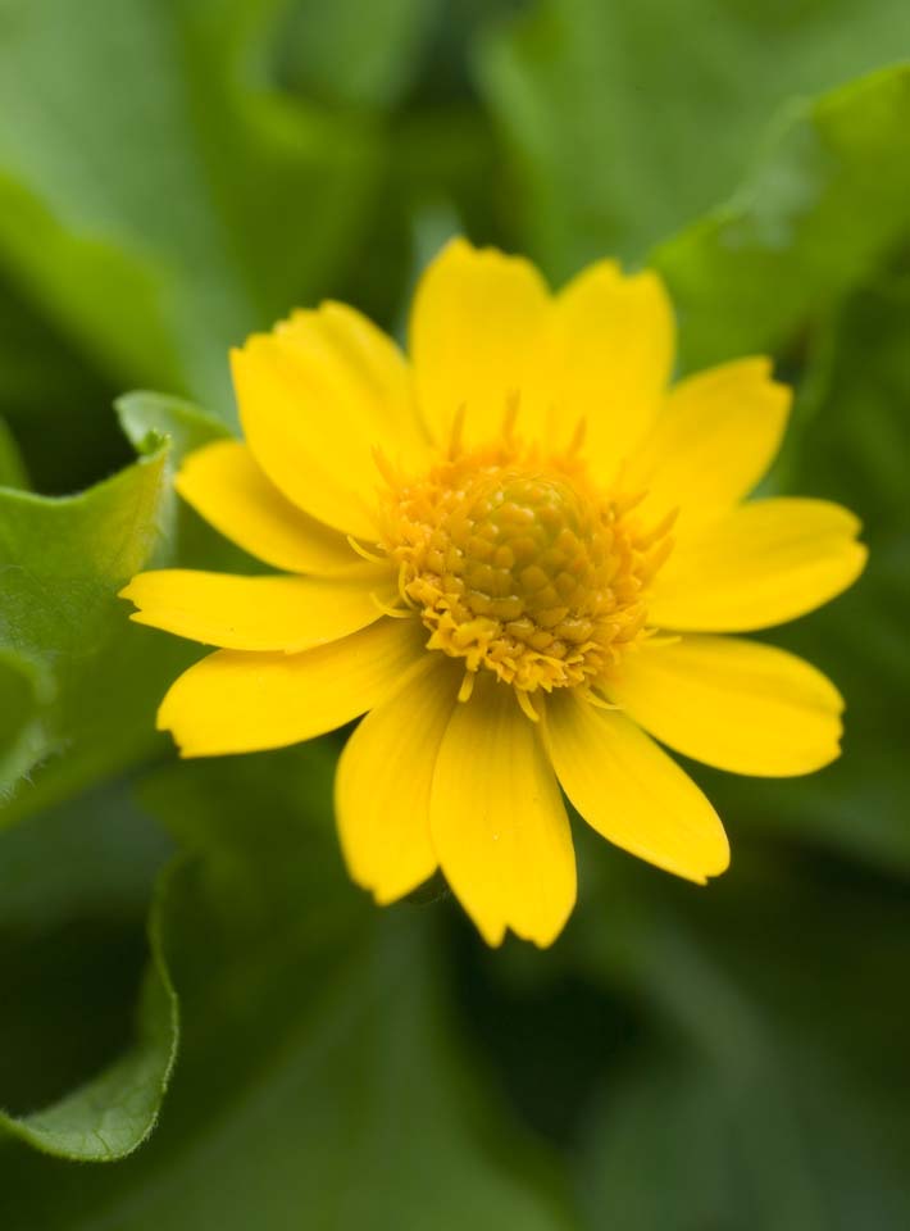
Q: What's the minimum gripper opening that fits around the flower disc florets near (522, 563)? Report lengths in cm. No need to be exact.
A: roughly 1 cm
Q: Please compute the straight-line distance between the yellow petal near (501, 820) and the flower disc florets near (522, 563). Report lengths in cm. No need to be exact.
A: Estimated: 1 cm.
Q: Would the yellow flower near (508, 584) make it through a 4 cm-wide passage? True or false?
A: true
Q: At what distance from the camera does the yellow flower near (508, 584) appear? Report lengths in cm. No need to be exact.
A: Roughly 8 cm from the viewpoint.
